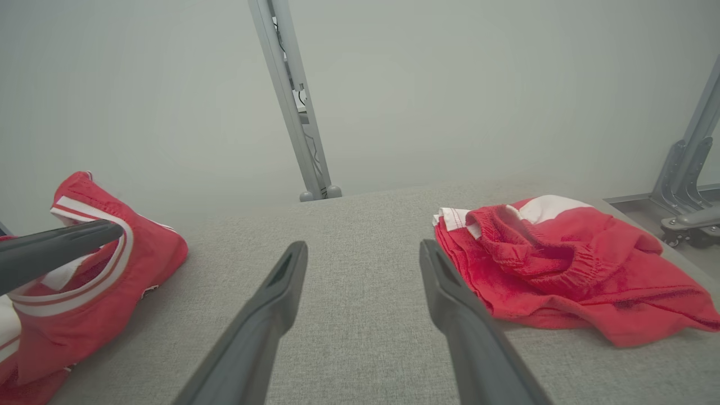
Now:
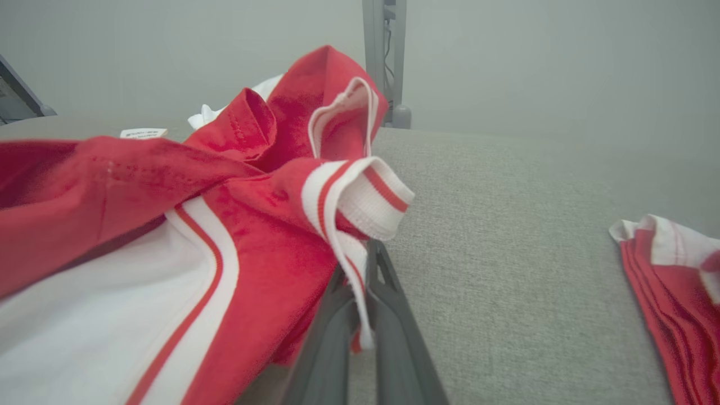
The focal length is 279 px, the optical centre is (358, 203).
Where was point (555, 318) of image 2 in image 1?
[397, 267]
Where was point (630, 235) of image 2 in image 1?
[437, 221]
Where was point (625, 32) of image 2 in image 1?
[459, 109]
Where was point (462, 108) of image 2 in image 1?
[376, 178]
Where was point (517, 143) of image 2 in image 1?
[392, 191]
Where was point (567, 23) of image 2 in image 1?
[421, 111]
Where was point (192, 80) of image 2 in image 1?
[158, 199]
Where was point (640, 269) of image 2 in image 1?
[442, 235]
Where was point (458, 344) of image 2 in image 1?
[347, 290]
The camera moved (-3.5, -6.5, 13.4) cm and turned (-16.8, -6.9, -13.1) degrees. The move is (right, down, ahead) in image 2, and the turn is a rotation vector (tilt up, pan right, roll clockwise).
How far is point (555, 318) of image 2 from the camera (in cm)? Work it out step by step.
Match in image 1: (397, 267)
Lens distortion: small
With the camera's turn undone = (397, 267) rotated by (16.8, 6.9, 13.1) degrees = (424, 196)
Shift in x = 424 - 555 = -131 px
Pixels from centre = 424 - 358 = 66 px
Depth = (focal length * move right - pixels from centre * move ahead) / shift = (279 * (-3.5) - 66 * 13.4) / (-131) = (-976.5 - 884.4) / (-131) = -1860.9 / (-131) = 14.2 cm
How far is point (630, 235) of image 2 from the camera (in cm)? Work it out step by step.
Match in image 1: (437, 221)
Lens distortion: too large to triangulate
Depth by eye: about 16.3 cm
